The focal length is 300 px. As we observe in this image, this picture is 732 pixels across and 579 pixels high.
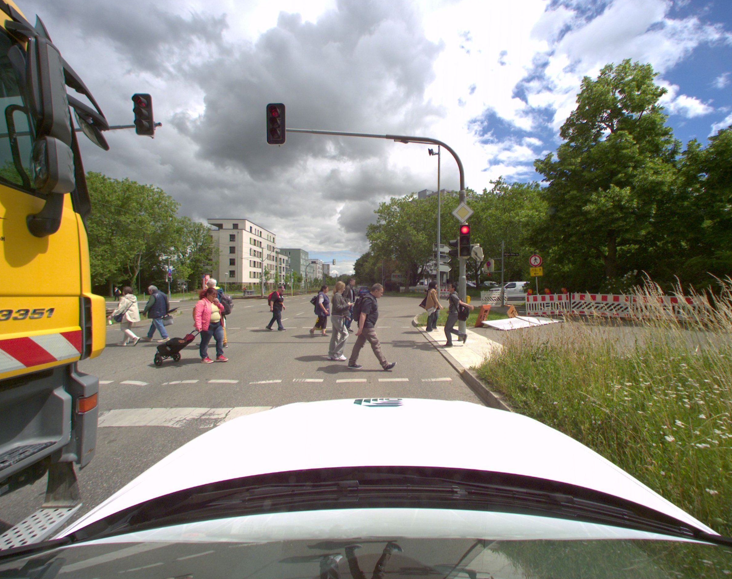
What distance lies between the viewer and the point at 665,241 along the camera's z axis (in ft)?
49.3

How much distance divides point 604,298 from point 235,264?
7308 cm

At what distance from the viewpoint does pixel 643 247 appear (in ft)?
47.2

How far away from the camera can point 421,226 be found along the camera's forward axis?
46774 mm

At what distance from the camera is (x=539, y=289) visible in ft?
60.7

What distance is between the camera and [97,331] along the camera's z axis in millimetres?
1876

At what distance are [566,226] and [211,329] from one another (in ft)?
52.7

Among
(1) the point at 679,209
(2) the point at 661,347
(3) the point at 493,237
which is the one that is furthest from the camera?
(3) the point at 493,237

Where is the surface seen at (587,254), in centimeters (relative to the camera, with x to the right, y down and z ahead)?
(1219, -189, 1598)

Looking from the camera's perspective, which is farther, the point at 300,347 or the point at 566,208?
the point at 566,208

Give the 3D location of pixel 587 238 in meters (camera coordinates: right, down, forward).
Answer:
(10.41, -2.35, 13.64)

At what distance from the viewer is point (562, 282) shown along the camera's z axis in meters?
17.2

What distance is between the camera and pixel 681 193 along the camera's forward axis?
39.2 feet

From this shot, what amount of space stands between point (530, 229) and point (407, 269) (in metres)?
31.0

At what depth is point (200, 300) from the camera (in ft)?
20.2

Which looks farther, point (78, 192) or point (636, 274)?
point (636, 274)

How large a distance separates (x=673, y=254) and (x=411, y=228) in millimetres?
28239

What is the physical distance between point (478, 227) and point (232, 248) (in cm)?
5946

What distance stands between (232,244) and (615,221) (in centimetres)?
7412

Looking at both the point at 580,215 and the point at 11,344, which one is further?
the point at 580,215

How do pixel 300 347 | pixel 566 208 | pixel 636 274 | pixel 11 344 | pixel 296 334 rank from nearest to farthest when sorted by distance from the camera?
pixel 11 344 → pixel 300 347 → pixel 296 334 → pixel 566 208 → pixel 636 274

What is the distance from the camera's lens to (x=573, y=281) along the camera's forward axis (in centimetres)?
1653

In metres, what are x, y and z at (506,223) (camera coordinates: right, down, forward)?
(15.64, -7.24, 32.37)
